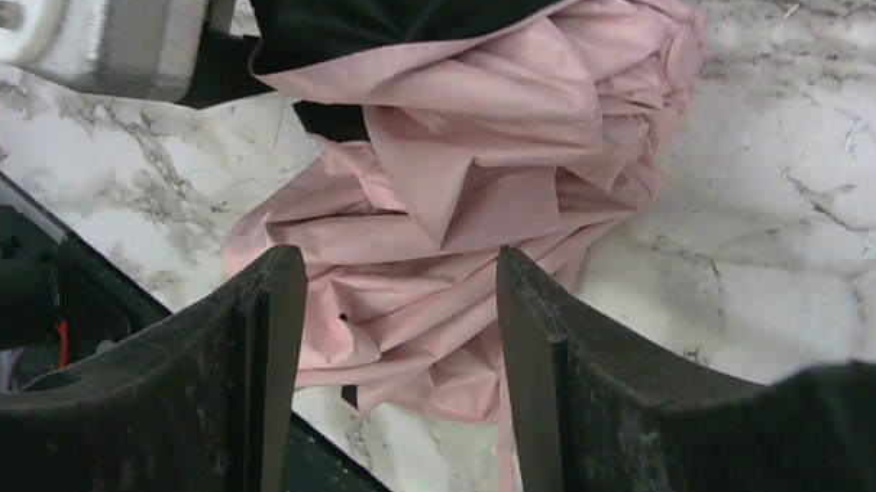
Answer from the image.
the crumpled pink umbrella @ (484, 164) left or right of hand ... right
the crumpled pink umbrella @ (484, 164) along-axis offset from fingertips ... 3.2 cm
